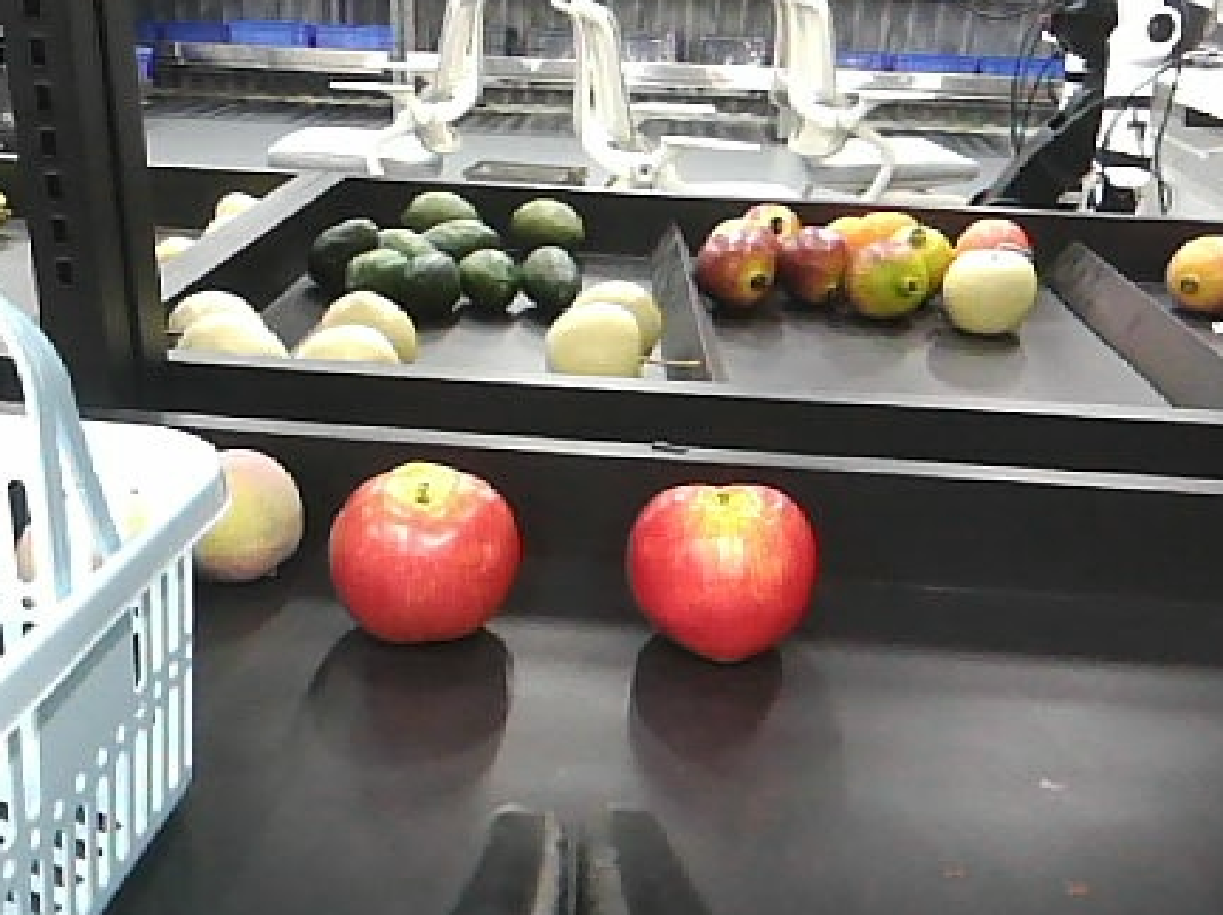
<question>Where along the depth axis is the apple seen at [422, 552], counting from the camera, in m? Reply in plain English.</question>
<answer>The distance from the camera to the apple seen at [422, 552] is 0.688m.</answer>
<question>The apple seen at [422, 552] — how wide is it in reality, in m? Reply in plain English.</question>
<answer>The physical width of the apple seen at [422, 552] comes out to 0.098m.</answer>
